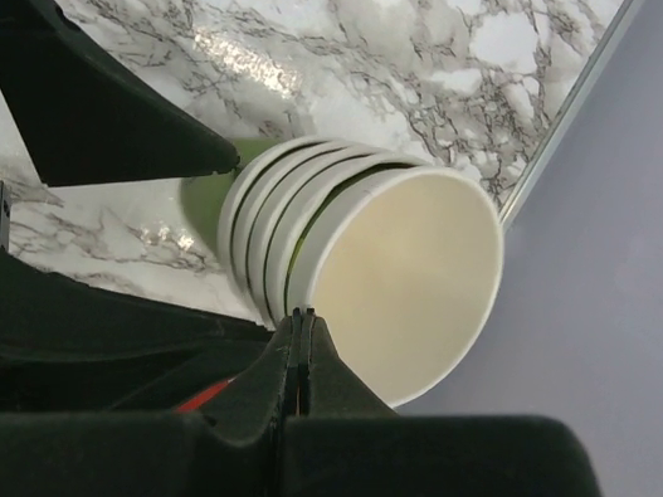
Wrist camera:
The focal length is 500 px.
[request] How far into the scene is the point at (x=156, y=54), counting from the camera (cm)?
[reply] 29.1 cm from the camera.
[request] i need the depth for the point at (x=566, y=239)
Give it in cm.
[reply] It's about 39.9 cm away.
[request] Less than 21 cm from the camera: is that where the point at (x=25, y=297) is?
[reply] Yep.
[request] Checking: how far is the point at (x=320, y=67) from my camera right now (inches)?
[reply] The point at (x=320, y=67) sits about 12.6 in away.
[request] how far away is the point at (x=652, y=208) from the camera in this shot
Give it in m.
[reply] Roughly 0.350 m from the viewpoint.
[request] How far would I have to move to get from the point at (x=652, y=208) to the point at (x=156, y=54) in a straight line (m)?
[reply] About 0.346 m, straight-line.
